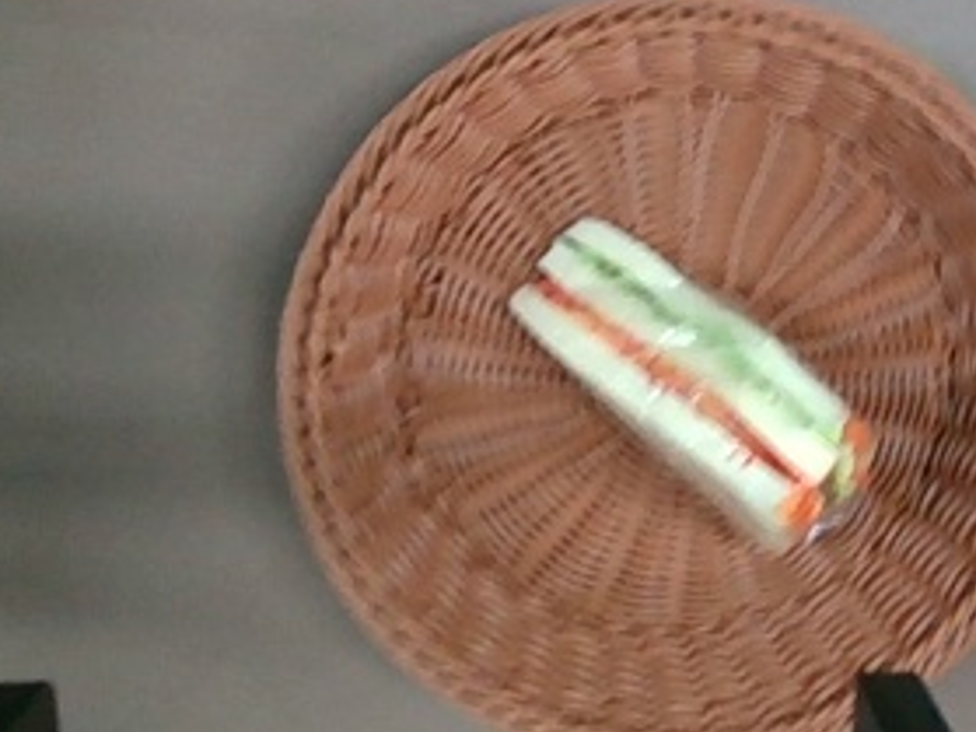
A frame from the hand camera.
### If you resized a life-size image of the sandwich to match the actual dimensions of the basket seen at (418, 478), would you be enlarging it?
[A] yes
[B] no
A

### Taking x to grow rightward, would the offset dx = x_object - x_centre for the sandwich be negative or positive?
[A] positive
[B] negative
A

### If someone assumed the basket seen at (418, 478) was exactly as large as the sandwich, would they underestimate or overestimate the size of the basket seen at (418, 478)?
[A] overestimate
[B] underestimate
B

